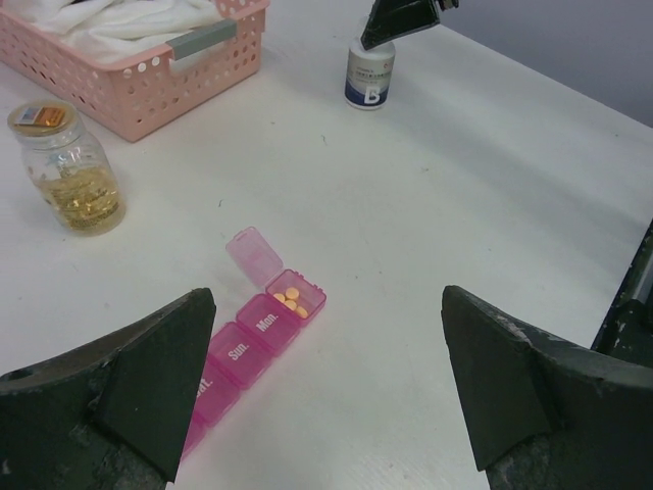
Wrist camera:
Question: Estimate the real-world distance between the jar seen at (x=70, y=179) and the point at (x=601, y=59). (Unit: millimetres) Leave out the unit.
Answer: 685

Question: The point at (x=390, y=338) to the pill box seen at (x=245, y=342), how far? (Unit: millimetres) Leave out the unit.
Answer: 105

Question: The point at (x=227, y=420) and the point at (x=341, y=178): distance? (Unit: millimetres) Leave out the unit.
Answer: 236

